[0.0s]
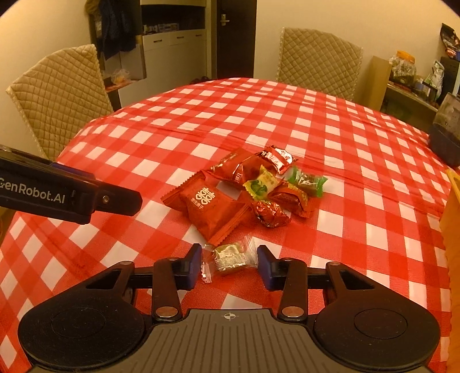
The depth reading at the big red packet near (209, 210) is 17.8 centimetres.
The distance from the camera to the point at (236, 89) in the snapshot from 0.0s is 47.3 centimetres.
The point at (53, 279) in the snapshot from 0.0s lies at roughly 14.1 centimetres from the camera.
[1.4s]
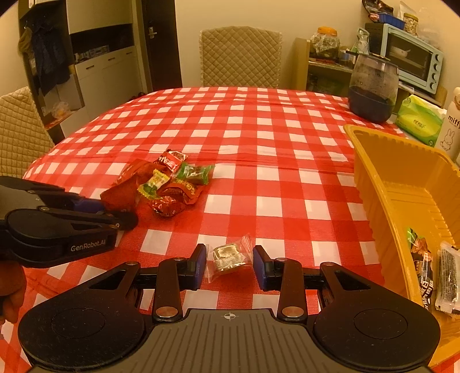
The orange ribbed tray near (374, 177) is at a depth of 16.3 centimetres.
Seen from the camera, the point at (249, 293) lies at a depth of 16.3 centimetres.
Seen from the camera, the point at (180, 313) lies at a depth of 5.7 centimetres.
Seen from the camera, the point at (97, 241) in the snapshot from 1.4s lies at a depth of 12.2 centimetres.
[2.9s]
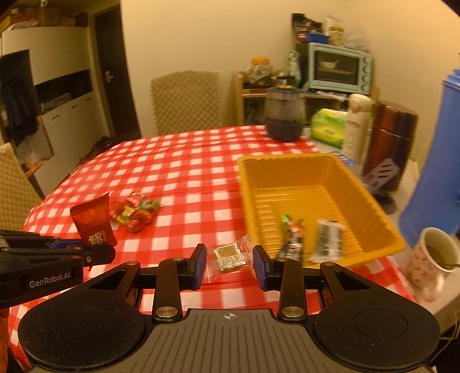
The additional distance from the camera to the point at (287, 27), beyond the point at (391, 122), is 75.0 centimetres.
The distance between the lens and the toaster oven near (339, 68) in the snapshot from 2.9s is 103.0 centimetres.
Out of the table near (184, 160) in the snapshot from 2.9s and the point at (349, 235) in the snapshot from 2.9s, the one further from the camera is the table near (184, 160) in the snapshot from 2.9s.
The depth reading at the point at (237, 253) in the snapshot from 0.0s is 15.0 centimetres.
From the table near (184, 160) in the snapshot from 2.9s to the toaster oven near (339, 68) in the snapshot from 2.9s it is 117.5 centimetres.
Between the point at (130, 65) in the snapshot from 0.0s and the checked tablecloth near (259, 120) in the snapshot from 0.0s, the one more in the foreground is the checked tablecloth near (259, 120) in the snapshot from 0.0s.
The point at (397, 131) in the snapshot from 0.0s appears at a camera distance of 37.2 centimetres.
